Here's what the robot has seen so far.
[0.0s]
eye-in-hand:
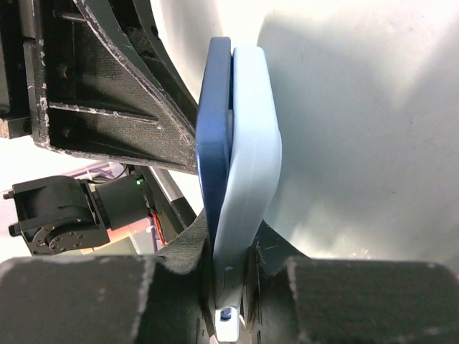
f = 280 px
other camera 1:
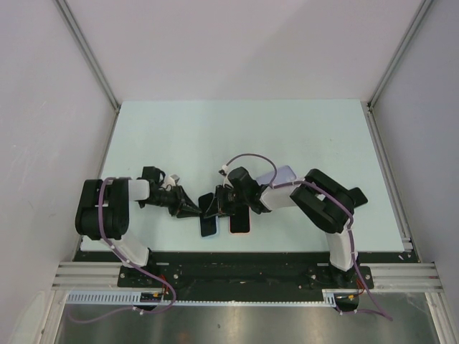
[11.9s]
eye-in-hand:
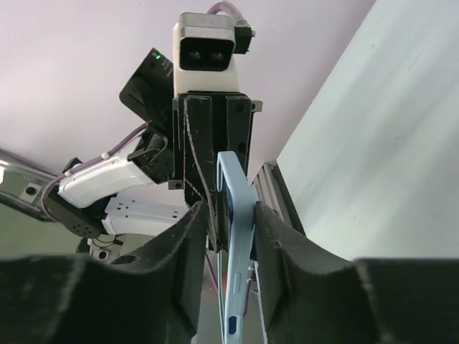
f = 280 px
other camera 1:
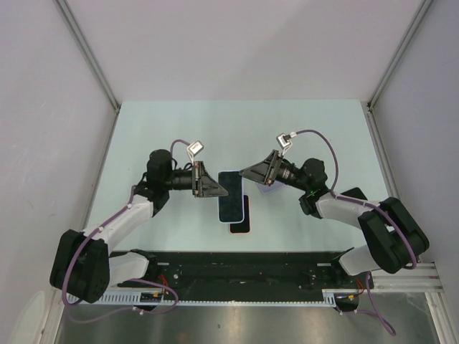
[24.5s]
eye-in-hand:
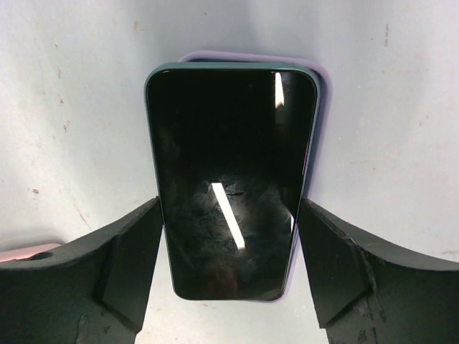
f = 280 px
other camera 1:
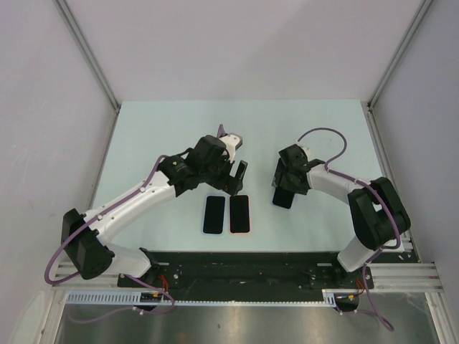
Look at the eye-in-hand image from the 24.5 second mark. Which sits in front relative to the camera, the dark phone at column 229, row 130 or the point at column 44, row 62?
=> The dark phone at column 229, row 130 is closer.
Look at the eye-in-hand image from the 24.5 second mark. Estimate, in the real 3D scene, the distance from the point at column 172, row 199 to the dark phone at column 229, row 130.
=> Looks like 4.9 cm.
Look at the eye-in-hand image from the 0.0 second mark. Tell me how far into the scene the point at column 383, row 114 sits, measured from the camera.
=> 8.6 cm or so.
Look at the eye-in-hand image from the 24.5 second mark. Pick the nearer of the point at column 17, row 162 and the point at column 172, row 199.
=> The point at column 172, row 199, it seems.
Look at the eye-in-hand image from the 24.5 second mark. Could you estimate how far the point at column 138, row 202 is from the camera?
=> Depth: 18.1 cm.
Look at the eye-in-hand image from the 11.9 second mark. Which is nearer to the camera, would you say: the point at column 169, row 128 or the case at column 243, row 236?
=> The case at column 243, row 236, I think.
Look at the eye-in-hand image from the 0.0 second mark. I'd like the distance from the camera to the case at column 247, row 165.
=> Looks like 6.7 cm.
